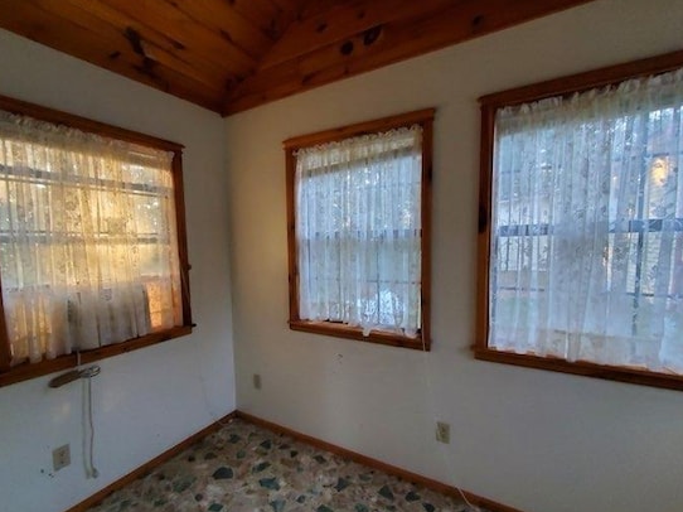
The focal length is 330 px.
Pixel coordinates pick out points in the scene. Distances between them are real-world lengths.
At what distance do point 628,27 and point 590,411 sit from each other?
1.60 metres

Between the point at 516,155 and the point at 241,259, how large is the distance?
1.92 meters

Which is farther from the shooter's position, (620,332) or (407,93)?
(407,93)

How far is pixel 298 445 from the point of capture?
7.38 ft

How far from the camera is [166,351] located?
2.15 m

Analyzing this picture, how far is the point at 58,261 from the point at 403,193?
5.90ft

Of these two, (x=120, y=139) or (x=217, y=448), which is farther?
(x=217, y=448)

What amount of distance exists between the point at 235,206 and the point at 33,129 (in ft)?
3.95

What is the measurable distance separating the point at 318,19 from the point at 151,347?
2.28 metres

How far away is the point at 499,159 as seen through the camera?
63.8 inches

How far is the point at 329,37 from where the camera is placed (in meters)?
2.04

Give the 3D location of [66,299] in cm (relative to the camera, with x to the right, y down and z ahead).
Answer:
(-140, 23, 163)

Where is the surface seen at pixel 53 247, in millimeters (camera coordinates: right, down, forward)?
(-1409, -35, 1576)

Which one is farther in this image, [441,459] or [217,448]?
[217,448]

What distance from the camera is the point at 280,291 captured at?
2360 millimetres

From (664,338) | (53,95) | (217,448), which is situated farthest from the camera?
(217,448)

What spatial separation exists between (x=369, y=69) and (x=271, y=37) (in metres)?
0.75

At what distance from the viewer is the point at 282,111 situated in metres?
2.28

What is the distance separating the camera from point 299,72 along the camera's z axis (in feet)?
7.12

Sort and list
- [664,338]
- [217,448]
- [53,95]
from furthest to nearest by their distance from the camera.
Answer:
1. [217,448]
2. [53,95]
3. [664,338]

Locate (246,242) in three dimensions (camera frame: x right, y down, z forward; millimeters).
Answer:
(-730, -93, 2504)

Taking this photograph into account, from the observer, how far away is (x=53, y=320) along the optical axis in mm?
1581

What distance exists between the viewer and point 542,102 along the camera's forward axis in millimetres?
1523
